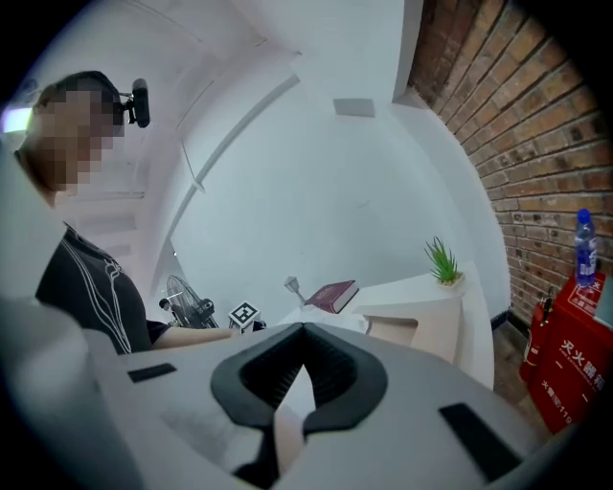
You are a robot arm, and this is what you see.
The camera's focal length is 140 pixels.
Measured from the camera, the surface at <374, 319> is 29 centimetres away.
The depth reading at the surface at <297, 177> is 84 centimetres.
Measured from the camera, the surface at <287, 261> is 96 centimetres away.
